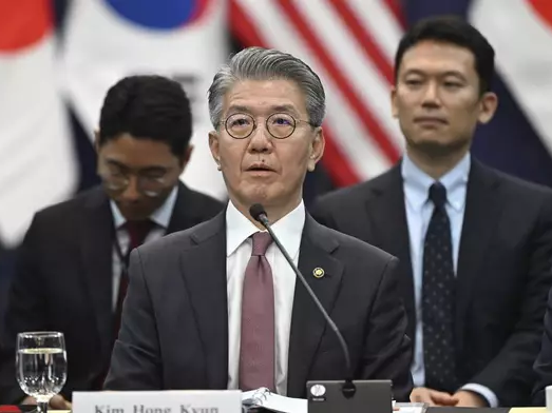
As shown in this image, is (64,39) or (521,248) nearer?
(521,248)

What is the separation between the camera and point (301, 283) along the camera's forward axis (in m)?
6.86

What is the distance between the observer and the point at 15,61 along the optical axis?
11.5 meters

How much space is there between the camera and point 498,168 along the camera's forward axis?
37.7ft

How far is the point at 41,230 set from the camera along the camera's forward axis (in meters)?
9.52

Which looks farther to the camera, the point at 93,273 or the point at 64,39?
the point at 64,39

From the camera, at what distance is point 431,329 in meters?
9.26

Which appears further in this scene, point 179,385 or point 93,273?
point 93,273

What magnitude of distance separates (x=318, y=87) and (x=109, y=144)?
7.22 feet

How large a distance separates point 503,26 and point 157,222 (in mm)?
2307

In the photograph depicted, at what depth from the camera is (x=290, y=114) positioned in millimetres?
7063

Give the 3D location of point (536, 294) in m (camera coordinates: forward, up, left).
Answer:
(9.32, -0.29, -0.85)

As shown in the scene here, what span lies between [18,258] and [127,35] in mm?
2055

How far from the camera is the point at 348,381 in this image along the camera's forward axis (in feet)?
19.2

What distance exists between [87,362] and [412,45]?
5.60ft

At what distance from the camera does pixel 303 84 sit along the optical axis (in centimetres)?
711

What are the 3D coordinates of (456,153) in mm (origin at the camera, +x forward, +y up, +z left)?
(9730, 182, -617)

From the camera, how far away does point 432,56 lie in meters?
9.91

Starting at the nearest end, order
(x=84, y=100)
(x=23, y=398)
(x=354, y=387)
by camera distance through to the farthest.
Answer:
1. (x=354, y=387)
2. (x=23, y=398)
3. (x=84, y=100)

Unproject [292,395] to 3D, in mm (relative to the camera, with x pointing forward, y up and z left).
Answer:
(6750, -450, -40)

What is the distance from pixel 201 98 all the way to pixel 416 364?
7.34 feet

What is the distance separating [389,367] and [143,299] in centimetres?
63

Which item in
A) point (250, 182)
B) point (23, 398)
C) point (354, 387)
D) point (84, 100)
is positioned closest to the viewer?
point (354, 387)
